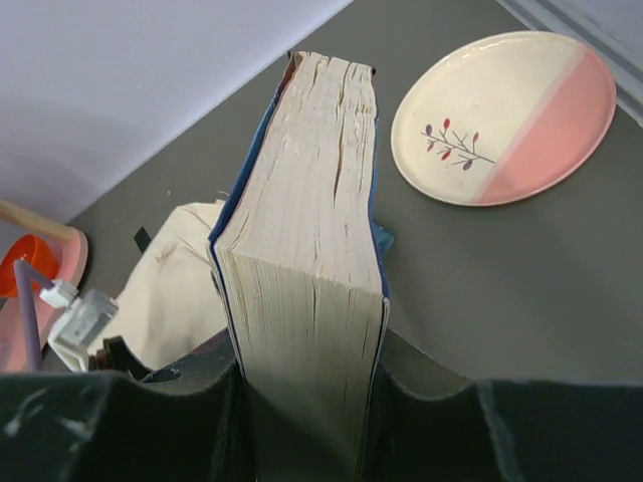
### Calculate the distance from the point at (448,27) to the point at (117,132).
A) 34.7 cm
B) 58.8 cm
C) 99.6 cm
B)

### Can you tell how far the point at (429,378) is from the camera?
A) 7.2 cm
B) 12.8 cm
A)

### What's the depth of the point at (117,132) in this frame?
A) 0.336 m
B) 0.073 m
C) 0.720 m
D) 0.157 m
C)

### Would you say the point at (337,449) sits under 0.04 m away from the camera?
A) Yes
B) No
B)

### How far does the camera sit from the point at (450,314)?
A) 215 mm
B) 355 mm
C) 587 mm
B)

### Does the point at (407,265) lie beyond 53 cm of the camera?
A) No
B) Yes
A)

